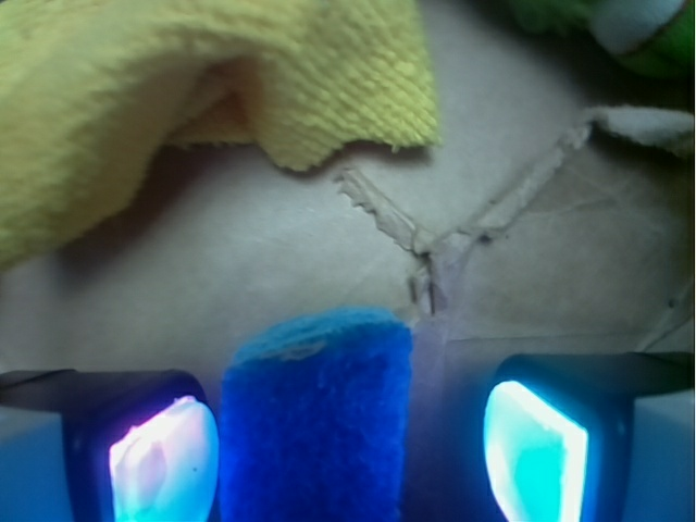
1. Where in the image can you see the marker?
Marker not found.
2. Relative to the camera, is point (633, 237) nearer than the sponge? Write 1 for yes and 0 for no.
0
